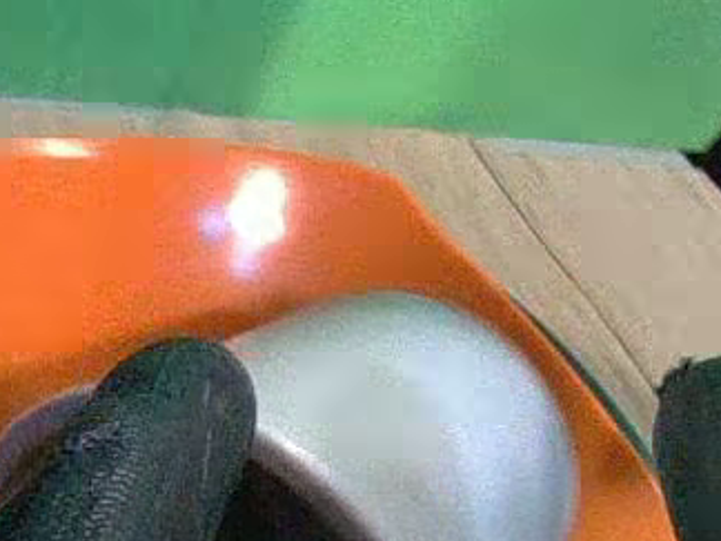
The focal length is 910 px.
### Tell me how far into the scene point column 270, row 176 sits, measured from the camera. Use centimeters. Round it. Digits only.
23

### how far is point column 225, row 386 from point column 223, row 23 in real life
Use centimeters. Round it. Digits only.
25

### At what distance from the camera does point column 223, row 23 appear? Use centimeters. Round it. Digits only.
32

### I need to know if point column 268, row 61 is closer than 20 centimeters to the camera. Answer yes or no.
No.

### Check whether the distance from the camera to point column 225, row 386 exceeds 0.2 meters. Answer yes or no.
No.

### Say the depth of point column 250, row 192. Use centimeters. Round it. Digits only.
23

